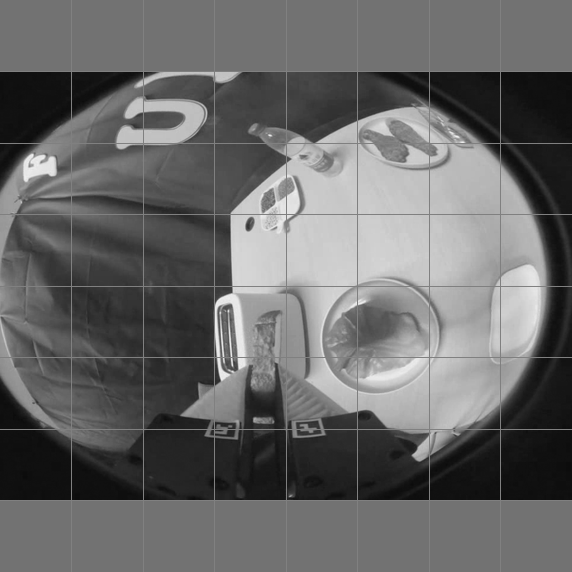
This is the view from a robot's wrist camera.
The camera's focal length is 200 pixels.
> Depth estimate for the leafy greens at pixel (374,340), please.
26.0 cm
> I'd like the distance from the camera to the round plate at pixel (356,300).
32.4 cm
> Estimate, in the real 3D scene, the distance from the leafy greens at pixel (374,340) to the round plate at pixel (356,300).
9.0 cm
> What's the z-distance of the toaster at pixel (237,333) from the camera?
30.8 cm
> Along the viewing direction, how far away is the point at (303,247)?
44.9 cm
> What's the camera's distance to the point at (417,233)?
25.9 cm
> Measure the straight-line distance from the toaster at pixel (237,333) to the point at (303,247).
26.8 cm
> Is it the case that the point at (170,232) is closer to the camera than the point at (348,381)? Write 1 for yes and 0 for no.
0
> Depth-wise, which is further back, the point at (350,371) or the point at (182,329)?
The point at (182,329)
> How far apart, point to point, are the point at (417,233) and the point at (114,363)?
102.3 cm
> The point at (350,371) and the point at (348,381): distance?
3.5 cm
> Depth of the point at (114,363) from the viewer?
48.5 cm
